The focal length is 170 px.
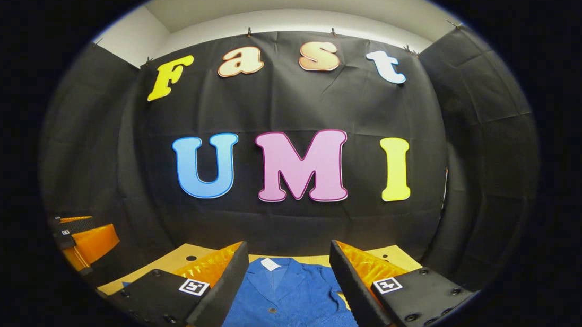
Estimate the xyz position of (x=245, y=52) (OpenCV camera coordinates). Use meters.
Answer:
(-0.237, -0.688, 0.717)

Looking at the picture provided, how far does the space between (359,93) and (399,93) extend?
0.815ft

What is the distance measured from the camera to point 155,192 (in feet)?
2.348

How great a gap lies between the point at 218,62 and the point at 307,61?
47.4 centimetres

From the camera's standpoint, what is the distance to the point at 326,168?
2.270 ft

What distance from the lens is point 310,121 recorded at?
70.3 centimetres

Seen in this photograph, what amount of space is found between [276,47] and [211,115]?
1.786ft

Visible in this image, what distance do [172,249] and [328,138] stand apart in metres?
1.150

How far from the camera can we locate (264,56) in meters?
0.715

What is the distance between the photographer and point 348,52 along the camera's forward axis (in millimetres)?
708

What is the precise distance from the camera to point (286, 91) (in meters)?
0.710

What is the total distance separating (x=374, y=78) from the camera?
0.699 meters

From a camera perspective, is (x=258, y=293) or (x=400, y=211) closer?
(x=258, y=293)

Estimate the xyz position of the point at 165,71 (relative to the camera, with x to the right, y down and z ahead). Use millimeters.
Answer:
(-741, -645, 667)

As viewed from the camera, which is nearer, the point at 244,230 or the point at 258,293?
the point at 258,293

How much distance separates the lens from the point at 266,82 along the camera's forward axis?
2.340 ft

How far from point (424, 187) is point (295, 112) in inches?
30.17

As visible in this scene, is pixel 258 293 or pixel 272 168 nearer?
pixel 258 293

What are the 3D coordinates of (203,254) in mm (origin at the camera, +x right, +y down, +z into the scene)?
(-392, 464, 590)

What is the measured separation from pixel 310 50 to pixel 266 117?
0.502m

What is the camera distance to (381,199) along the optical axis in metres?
0.680
